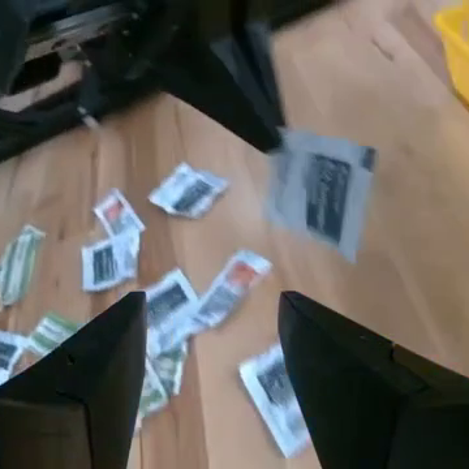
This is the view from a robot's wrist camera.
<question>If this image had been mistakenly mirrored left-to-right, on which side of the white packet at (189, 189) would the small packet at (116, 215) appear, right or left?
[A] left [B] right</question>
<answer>B</answer>
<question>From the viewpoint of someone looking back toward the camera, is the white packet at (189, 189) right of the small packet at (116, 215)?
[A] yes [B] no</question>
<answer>B</answer>
